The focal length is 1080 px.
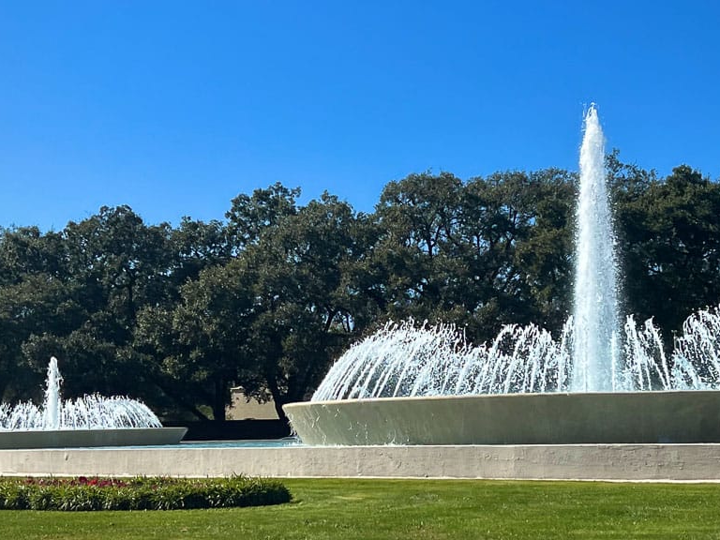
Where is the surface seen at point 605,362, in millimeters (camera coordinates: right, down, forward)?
(4929, 1857, 21680)

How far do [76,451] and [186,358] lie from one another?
2040 centimetres

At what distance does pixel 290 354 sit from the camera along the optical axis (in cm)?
3820

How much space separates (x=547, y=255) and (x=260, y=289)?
411 inches

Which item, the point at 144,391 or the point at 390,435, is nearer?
the point at 390,435

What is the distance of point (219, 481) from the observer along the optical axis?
43.7 feet

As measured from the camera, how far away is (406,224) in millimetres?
40532

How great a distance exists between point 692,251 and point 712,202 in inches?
73.1

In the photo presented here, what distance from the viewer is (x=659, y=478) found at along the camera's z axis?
1404 centimetres

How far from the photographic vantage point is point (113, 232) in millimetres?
45931

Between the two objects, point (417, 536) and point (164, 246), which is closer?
point (417, 536)

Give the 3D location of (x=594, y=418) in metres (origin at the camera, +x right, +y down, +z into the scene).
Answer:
(3.42, 2.16, 15.70)

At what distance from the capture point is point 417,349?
29.8 metres

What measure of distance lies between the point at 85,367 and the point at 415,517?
103 ft

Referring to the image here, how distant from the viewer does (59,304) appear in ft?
142

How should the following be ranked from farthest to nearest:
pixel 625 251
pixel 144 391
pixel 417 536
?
pixel 144 391 > pixel 625 251 > pixel 417 536

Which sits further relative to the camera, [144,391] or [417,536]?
[144,391]

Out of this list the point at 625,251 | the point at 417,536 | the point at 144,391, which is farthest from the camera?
the point at 144,391

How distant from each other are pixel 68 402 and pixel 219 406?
6.79 metres

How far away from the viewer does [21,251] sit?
4694 cm

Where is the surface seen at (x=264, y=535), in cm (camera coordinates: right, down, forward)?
(-85, 237, 970)

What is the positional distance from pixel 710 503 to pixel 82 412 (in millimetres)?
28673

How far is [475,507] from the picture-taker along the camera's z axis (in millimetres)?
11449
